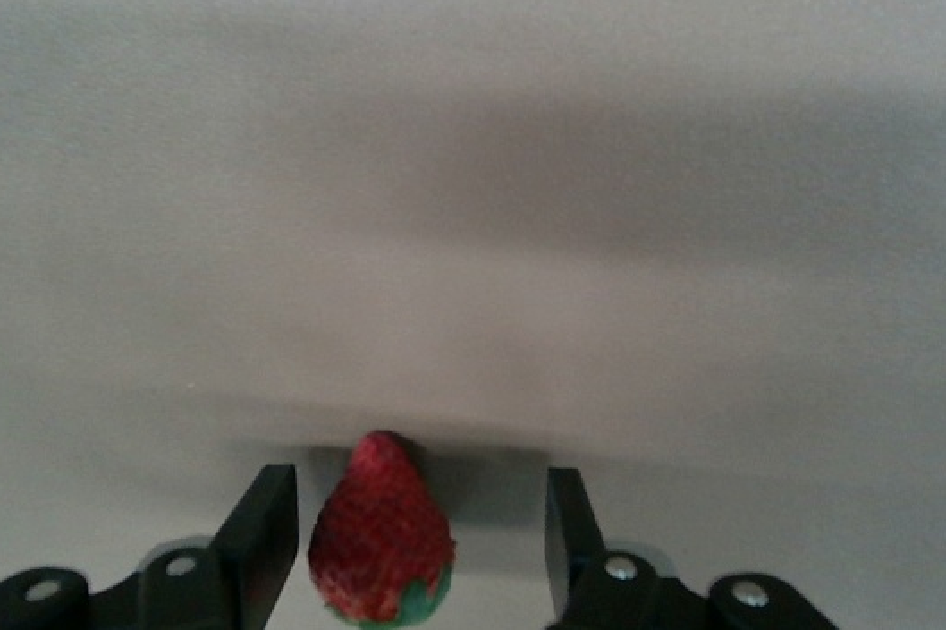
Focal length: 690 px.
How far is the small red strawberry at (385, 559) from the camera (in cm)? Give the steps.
True size ≈ 3.1 cm
Edge pixels: (339, 483), (421, 618)
Size in the image = √((421 - 339)² + (618 - 483)²) = 158 px
Depth = focal length × true size / size in the image = 690 × 3.1 / 158 = 13.5 cm
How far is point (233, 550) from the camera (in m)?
0.12
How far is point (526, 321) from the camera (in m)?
0.14
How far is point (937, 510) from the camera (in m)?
0.15
